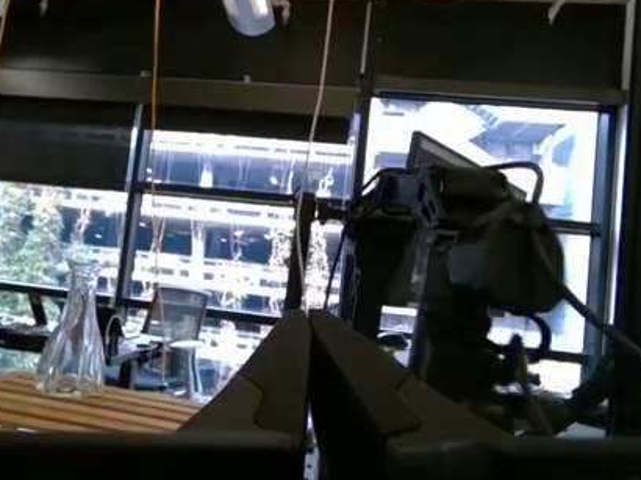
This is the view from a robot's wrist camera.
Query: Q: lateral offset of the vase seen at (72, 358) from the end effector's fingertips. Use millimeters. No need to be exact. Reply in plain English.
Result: 185 millimetres to the left.
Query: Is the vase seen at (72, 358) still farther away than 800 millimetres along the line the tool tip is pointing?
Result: no
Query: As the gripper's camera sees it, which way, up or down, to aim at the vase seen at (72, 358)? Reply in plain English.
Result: Move down in the image.
